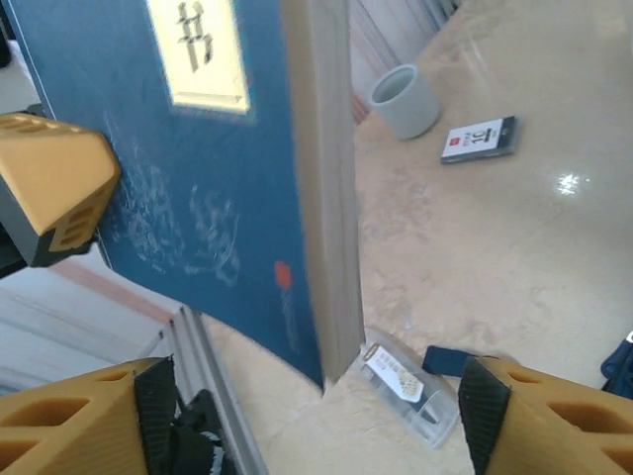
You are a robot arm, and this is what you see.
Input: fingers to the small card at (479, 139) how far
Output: roughly 17 inches
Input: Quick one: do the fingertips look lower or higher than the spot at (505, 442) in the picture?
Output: higher
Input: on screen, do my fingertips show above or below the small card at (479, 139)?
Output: below
